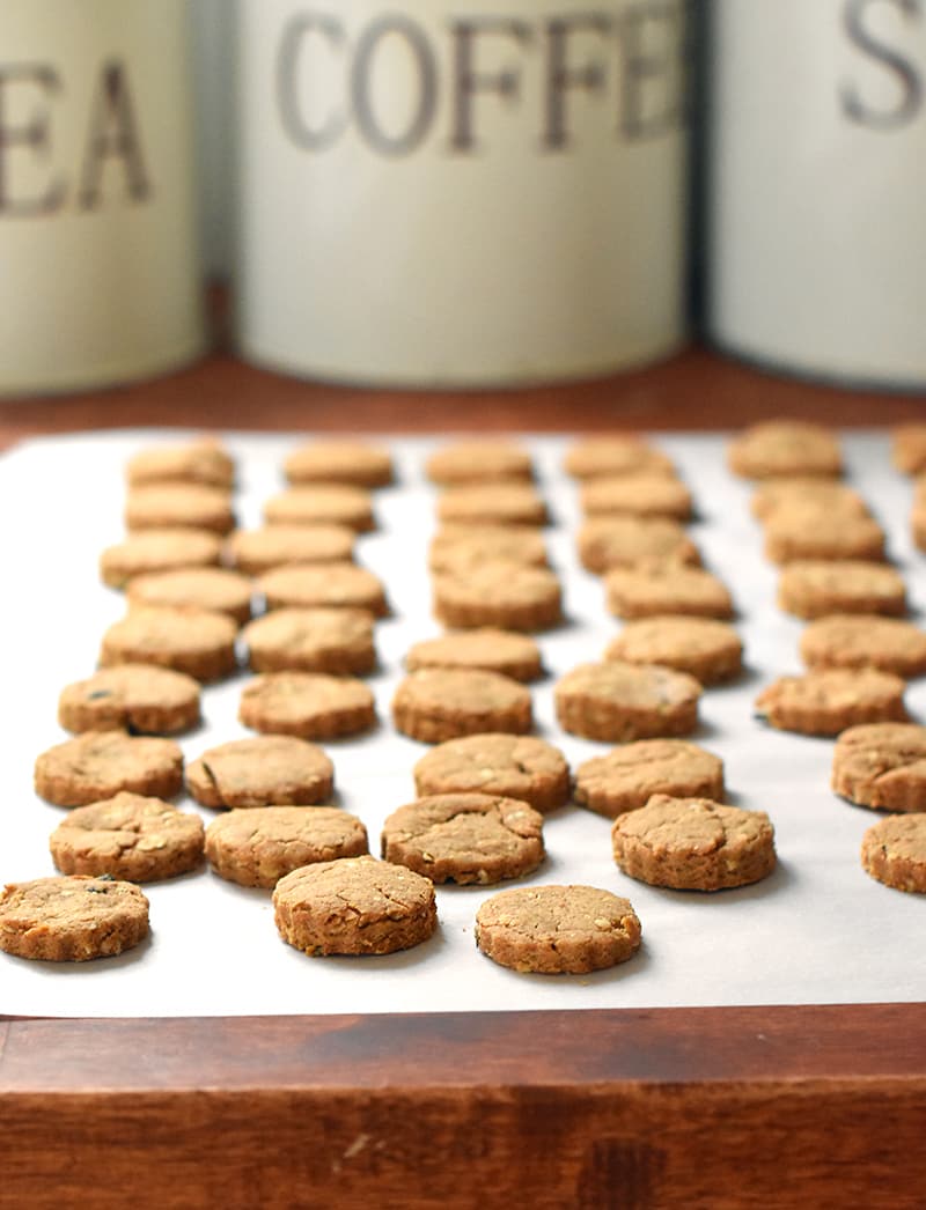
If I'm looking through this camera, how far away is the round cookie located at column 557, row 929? The depth is 0.522 meters.
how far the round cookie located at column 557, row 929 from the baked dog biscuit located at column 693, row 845 roughly 0.043 meters
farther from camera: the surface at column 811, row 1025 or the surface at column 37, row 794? It's the surface at column 37, row 794.
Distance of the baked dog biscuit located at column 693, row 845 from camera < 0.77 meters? yep
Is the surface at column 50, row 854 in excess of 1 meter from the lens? nope
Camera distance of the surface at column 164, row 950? Estimated at 0.531 meters.
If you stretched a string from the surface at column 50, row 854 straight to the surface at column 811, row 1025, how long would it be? Estimated: 0.159 meters.
